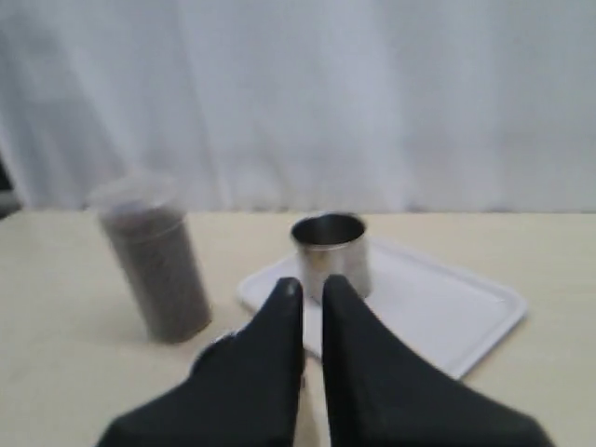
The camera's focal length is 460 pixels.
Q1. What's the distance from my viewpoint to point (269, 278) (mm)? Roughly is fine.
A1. 558 mm

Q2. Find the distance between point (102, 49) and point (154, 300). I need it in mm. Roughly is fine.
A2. 457 mm

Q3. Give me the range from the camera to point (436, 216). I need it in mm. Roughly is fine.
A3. 659 mm

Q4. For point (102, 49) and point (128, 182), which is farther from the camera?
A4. point (102, 49)

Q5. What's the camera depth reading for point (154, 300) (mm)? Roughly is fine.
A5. 450 mm

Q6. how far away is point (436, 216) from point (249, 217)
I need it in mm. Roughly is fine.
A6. 291 mm

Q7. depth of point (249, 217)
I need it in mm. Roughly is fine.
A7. 747 mm

